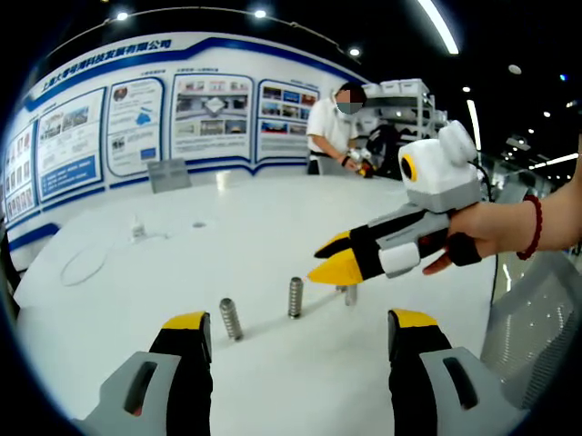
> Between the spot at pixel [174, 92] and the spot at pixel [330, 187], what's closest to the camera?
The spot at pixel [330, 187].
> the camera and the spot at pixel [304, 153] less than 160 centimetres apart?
No.
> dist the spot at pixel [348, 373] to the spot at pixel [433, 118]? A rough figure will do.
Approx. 331 centimetres.
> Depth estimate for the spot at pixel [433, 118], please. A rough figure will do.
Approx. 207 centimetres.
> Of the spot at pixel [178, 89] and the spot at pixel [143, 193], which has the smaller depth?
The spot at pixel [178, 89].
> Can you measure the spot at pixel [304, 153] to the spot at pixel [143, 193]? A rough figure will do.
Approx. 219 centimetres.
